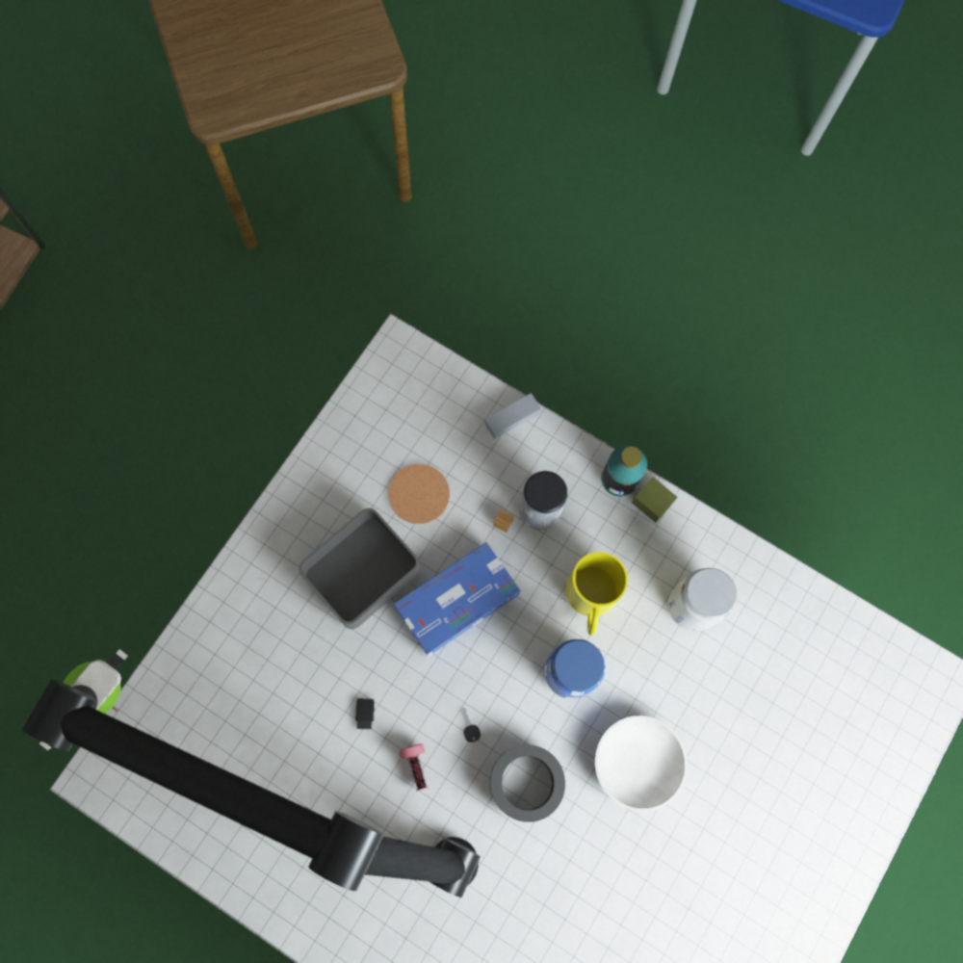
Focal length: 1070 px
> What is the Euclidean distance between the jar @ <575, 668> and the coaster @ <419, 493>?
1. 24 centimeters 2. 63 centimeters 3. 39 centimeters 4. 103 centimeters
3
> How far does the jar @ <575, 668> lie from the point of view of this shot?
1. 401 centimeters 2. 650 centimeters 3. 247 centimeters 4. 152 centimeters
4
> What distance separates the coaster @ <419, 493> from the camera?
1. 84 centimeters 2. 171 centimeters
2
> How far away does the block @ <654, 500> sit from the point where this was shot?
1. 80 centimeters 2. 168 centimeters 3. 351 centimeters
2
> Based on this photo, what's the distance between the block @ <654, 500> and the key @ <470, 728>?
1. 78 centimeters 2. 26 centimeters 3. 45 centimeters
3
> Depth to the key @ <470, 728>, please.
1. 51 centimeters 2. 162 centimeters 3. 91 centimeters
2
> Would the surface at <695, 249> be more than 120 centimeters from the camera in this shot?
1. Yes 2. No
1
